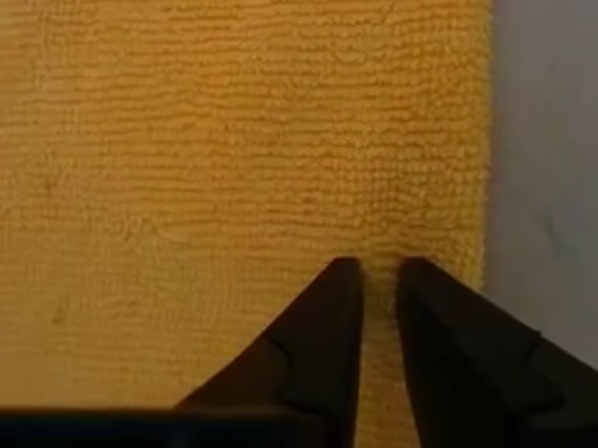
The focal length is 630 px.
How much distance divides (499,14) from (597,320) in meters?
0.05

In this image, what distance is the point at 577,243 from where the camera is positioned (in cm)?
9.7

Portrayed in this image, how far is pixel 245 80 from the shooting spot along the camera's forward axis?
10.5cm

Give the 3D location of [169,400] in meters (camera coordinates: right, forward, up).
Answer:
(-0.023, 0.115, -0.031)

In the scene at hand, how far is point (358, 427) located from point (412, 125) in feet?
0.17

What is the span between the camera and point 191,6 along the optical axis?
106 millimetres

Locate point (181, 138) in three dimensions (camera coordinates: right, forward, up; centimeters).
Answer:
(-2.0, 10.9, 1.5)

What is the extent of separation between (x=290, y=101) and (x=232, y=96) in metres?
0.01

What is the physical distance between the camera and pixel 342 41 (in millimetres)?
101

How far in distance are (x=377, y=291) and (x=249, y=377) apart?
44 millimetres

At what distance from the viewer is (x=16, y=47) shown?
0.376ft

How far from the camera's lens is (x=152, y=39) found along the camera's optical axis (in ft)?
0.35

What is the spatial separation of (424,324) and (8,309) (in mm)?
79

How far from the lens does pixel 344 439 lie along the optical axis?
72 mm

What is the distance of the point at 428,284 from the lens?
9.2cm

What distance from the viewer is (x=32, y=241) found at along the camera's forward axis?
118 millimetres

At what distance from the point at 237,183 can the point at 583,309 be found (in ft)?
0.20

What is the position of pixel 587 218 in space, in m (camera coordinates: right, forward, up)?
(0.045, 0.097, 0.001)
